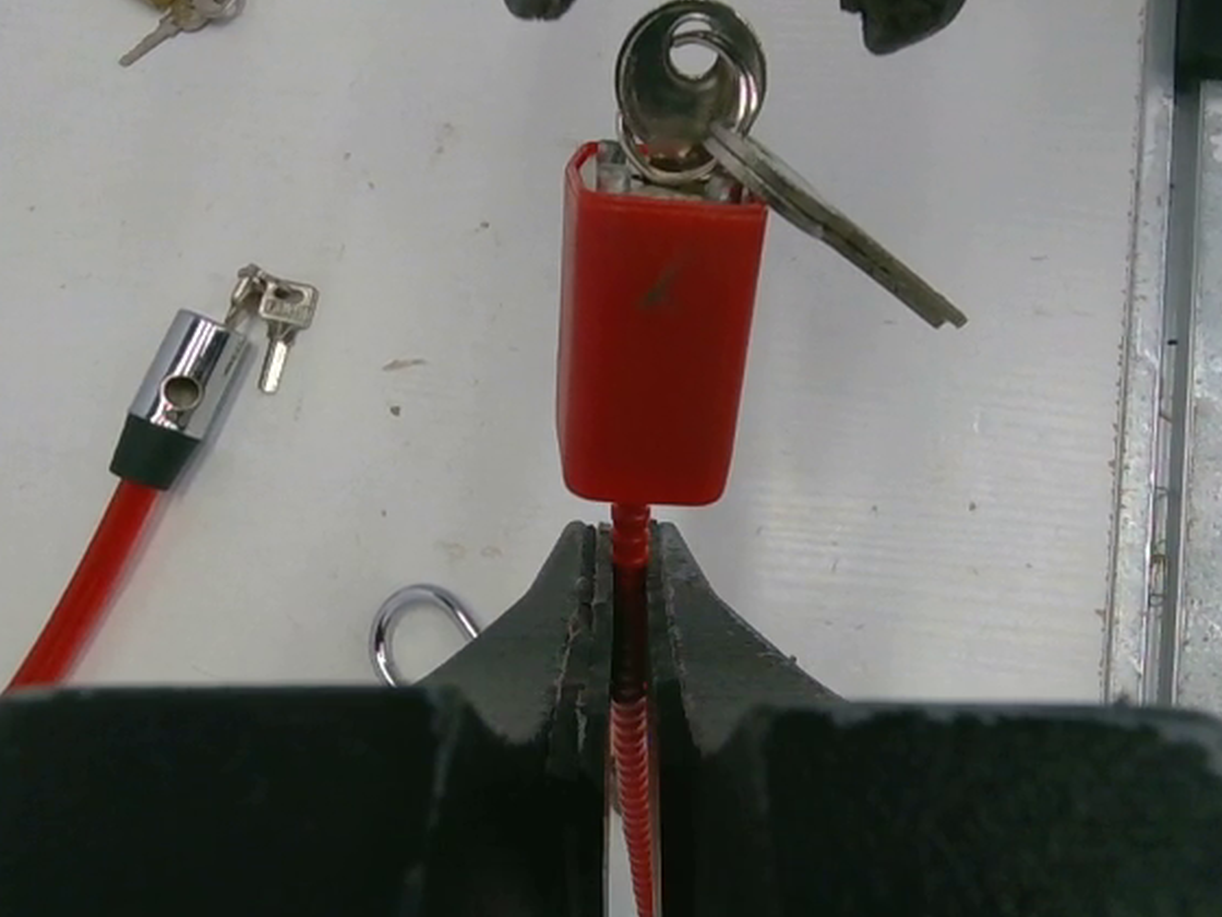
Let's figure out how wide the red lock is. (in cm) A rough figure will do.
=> Around 2 cm across.
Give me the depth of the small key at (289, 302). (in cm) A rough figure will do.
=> About 30 cm from the camera.
